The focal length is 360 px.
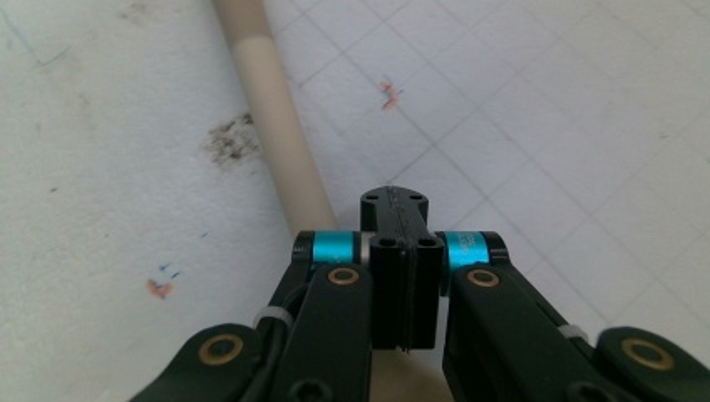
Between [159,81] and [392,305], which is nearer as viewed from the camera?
[392,305]

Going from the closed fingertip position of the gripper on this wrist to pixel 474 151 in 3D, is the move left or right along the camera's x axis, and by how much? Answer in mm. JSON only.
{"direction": "right", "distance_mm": 29}

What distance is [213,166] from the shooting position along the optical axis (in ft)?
0.41

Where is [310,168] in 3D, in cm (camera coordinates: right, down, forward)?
(-1.5, -1.1, 11.8)

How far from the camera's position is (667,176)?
0.11m

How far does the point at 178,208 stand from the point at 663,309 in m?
0.15

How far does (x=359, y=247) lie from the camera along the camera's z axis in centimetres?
7.9

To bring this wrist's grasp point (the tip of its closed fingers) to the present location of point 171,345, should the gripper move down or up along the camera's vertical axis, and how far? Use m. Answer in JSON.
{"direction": "down", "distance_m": 0.037}

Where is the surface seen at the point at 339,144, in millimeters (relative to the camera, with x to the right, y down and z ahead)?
(-5, -19, 122)

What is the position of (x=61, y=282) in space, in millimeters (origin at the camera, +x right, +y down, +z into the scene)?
(-97, 27, 118)

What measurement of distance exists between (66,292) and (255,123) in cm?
8.3

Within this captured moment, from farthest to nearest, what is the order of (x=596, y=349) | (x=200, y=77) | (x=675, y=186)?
(x=200, y=77)
(x=675, y=186)
(x=596, y=349)

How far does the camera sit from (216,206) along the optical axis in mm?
120

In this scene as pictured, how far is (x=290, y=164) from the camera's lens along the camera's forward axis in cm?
11.7

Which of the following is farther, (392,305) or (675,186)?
(675,186)

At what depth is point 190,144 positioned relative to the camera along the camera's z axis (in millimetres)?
127

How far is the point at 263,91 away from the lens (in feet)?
0.41

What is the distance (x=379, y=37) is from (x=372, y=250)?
0.292 ft

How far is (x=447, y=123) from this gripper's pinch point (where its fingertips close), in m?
0.04

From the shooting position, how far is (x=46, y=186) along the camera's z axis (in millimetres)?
128

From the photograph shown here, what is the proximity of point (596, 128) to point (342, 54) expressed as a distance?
0.09m

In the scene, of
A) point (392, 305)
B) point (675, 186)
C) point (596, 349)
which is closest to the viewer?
point (596, 349)

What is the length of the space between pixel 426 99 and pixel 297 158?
48 millimetres

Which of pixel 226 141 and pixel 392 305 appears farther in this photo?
pixel 226 141

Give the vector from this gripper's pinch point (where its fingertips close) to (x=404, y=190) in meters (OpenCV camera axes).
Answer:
(0.005, -0.011, -0.004)

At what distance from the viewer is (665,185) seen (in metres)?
0.11

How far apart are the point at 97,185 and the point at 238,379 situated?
0.11 metres
